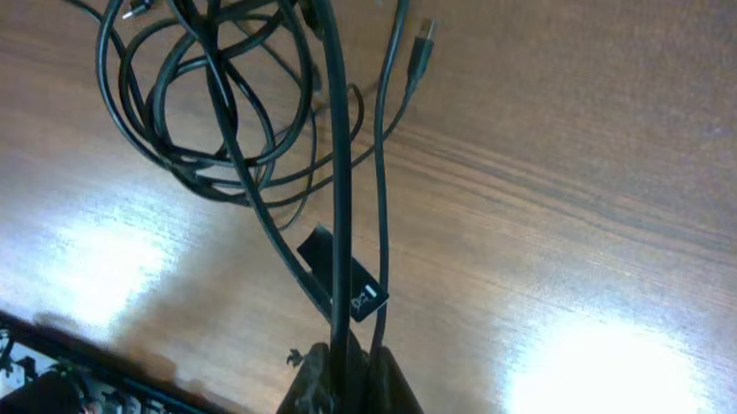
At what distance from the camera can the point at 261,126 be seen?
14.50 inches

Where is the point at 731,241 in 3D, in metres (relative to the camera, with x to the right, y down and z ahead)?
(0.260, 0.025, 0.298)

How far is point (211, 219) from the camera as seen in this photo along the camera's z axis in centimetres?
40.3

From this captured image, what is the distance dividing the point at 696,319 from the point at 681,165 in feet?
0.391

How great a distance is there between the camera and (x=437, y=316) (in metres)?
0.365

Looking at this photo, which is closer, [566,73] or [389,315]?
[566,73]

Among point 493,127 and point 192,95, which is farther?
point 192,95

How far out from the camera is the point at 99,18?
0.386 metres

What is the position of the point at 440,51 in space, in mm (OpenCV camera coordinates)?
(55, -120, 320)

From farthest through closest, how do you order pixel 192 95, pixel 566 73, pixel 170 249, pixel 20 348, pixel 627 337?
pixel 20 348, pixel 170 249, pixel 192 95, pixel 627 337, pixel 566 73

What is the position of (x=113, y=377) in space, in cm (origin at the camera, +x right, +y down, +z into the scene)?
(-29.6, 19.8, 46.5)

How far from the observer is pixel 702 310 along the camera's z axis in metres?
0.312

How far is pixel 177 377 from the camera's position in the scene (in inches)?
18.05

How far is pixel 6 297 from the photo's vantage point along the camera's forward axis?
0.501 meters

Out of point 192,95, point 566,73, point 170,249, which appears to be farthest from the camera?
point 170,249

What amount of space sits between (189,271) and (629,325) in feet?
1.329

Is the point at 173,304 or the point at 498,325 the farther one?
the point at 173,304

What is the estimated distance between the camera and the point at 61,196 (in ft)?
1.458

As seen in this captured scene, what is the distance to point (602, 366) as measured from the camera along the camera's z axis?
0.338 m

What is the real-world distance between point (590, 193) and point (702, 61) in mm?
109

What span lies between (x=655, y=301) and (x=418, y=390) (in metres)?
0.211

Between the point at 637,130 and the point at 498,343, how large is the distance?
0.200 meters

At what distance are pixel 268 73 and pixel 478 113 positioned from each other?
0.592 feet
